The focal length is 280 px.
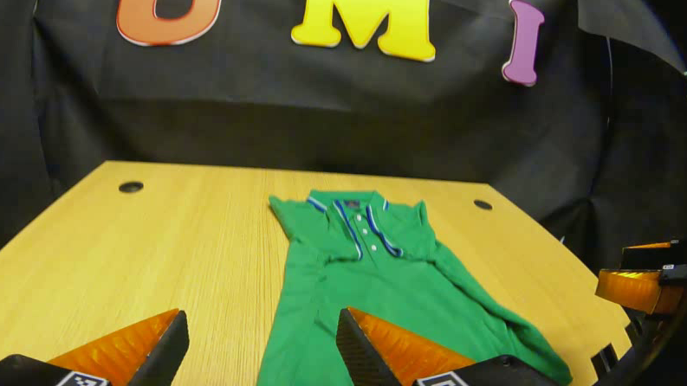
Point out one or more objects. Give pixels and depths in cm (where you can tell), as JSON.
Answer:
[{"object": "green shirt", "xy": [372, 310]}, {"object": "wooden counter", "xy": [129, 258], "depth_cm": 28.3}]

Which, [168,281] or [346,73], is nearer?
[168,281]

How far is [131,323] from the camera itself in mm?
205

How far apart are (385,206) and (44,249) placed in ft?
1.975

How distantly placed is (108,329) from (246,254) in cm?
22.0

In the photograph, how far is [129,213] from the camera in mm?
361

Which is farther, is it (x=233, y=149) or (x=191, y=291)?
(x=233, y=149)

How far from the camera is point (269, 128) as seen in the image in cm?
58.3

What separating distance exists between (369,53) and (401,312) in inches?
22.16

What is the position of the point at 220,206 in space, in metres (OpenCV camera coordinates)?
(-0.212, 0.029, 0.448)

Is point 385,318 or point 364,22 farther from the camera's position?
point 364,22

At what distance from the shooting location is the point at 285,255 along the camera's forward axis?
14.87 inches

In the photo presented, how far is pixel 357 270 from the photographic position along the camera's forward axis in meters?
0.377

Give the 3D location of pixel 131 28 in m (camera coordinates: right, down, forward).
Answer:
(-0.427, -0.412, 0.362)

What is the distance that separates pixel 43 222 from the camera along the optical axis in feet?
0.830

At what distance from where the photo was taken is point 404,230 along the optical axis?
47.5cm

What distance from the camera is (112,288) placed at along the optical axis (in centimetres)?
23.1

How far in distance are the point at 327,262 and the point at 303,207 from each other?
144 mm
